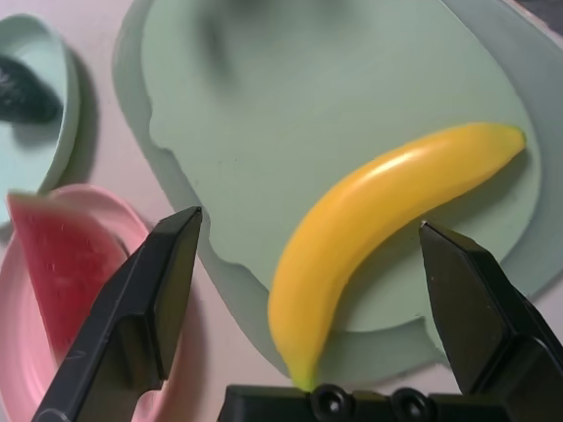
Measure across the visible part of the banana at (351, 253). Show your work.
Physical size ≈ 12.4 cm
Endpoints: (274, 341), (464, 125)
Size in pixels = √((464 - 274)² + (341 - 125)²) = 288 px
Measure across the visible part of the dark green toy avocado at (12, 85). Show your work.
Physical size ≈ 4.9 cm
Endpoints: (5, 121), (17, 61)
Size in pixels = √((17 - 5)² + (121 - 61)²) = 61 px
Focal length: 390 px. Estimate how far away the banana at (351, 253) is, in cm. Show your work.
Depth = focal length · physical size / size in pixels = 390 · 12.4 / 288 = 16.8 cm
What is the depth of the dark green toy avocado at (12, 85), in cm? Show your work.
Depth = focal length · physical size / size in pixels = 390 · 4.9 / 61 = 31.3 cm
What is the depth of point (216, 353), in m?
0.230
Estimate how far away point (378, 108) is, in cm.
20.1
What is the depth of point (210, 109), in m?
0.260
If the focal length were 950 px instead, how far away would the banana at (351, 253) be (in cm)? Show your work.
Depth = focal length · physical size / size in pixels = 950 · 12.4 / 288 = 40.9 cm
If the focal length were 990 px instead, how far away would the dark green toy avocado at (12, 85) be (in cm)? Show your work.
Depth = focal length · physical size / size in pixels = 990 · 4.9 / 61 = 79.5 cm
